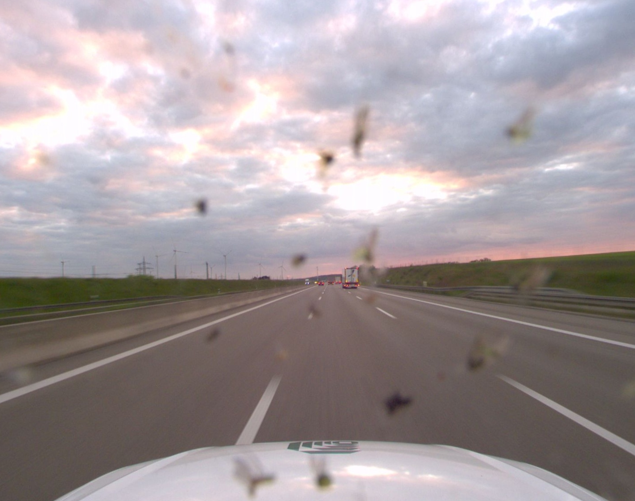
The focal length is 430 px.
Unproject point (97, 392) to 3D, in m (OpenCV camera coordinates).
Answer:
(-3.12, 2.00, 6.01)

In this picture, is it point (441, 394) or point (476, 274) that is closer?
point (441, 394)

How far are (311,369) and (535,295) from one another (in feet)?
58.2

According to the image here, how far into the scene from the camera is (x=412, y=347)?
946 centimetres

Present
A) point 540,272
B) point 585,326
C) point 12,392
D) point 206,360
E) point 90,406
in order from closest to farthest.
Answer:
point 90,406 → point 12,392 → point 206,360 → point 585,326 → point 540,272

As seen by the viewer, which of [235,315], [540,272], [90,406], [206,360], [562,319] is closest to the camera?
[90,406]

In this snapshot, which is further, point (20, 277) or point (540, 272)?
point (20, 277)

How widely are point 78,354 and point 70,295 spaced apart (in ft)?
141

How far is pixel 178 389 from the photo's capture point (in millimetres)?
6050

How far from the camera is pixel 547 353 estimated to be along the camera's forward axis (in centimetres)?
837

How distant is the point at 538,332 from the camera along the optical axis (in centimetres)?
1173

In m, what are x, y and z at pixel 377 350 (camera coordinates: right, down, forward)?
(1.30, 2.16, 9.28)

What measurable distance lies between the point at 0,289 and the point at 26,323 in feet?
122

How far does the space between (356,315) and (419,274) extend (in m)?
62.2

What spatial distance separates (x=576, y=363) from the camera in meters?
7.42

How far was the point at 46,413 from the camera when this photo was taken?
502 cm

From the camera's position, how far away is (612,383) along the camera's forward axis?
6.02 meters

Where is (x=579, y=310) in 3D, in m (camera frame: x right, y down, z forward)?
(10.64, 2.44, 17.45)

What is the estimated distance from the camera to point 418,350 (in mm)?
9087

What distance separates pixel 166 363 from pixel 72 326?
122 inches

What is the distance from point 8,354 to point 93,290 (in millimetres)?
49940

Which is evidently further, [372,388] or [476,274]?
[476,274]

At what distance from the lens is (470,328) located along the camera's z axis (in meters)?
13.1
